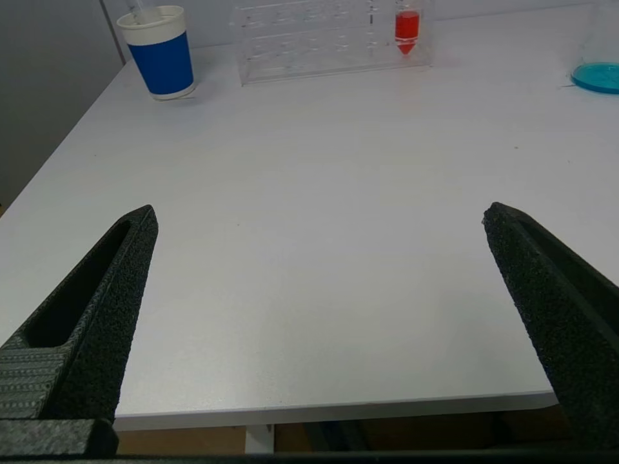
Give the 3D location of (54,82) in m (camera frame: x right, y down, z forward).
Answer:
(-0.467, -0.275, 0.736)

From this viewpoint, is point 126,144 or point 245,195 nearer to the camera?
point 245,195

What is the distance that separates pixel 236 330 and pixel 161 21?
375 mm

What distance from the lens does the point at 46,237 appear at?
0.333 metres

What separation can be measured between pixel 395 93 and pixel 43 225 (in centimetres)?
36.7

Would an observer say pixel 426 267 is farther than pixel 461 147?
No

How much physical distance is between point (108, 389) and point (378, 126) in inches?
14.28

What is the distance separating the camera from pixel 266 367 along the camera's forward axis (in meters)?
0.232

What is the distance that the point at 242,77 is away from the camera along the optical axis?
511mm

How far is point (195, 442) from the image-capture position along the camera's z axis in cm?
23.0

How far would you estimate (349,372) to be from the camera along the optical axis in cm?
22.6

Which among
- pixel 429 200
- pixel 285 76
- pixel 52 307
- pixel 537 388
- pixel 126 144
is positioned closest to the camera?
pixel 52 307

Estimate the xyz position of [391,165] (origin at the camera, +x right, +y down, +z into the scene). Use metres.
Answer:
(0.069, -0.057, 0.357)

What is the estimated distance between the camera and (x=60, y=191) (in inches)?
14.88

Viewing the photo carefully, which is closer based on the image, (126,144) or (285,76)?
(126,144)

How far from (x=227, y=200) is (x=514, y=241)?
266 millimetres

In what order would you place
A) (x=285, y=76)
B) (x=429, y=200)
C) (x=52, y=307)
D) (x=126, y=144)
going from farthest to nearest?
(x=285, y=76), (x=126, y=144), (x=429, y=200), (x=52, y=307)

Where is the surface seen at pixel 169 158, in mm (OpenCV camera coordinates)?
(-137, -71, 400)

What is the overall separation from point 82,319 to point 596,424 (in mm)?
99

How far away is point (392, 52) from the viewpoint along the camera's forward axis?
20.00 inches

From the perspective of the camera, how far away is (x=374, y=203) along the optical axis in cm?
32.4

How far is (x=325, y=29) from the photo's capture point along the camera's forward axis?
56.0cm

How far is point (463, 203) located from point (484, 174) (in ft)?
0.135
